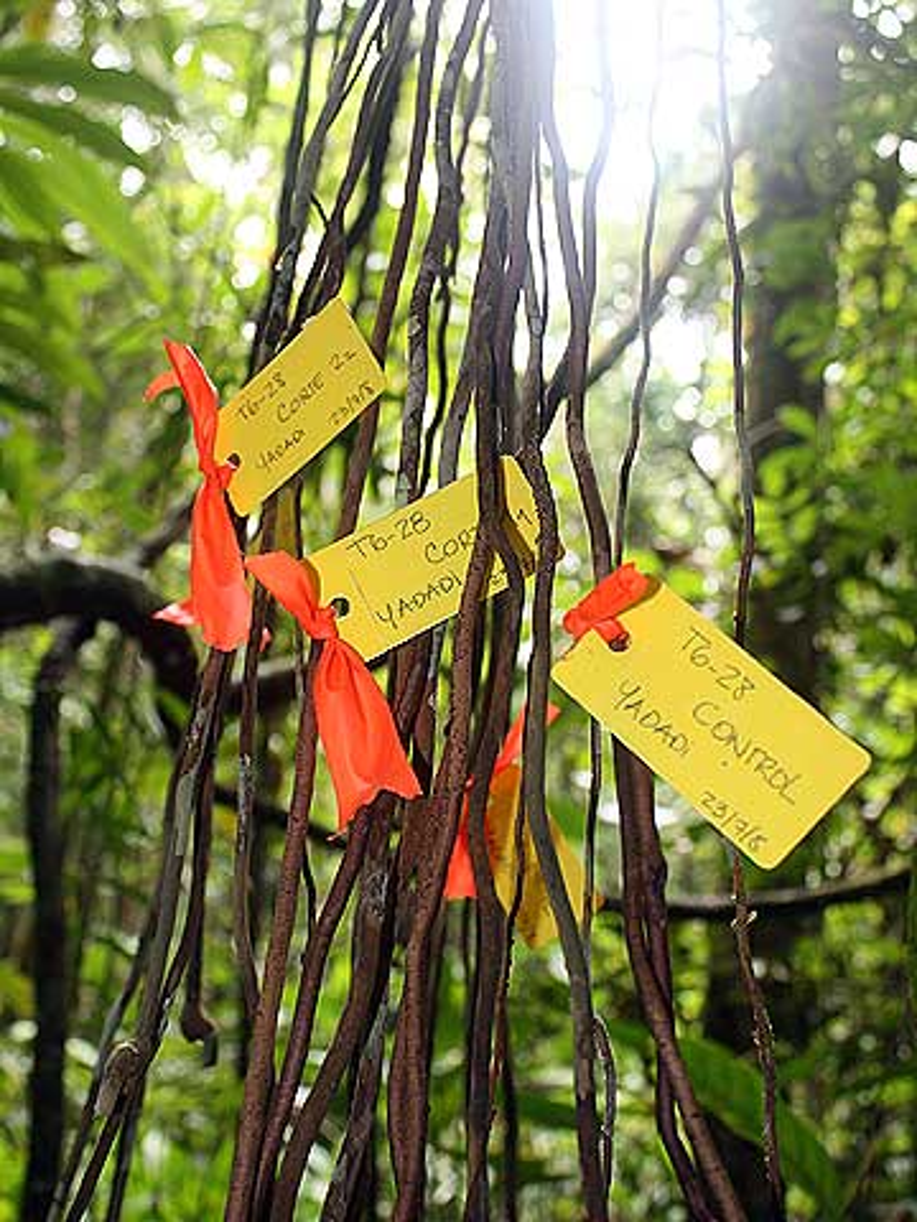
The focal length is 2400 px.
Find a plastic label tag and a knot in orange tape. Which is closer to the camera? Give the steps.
Plastic label tag: at (714, 726), depth: about 67.7 cm
Knot in orange tape: at (207, 518), depth: about 77.6 cm
Compare the depths: 67.7 < 77.6
Closer to the camera: plastic label tag
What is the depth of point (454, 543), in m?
0.71
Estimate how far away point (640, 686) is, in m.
0.69
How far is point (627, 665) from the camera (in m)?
0.69
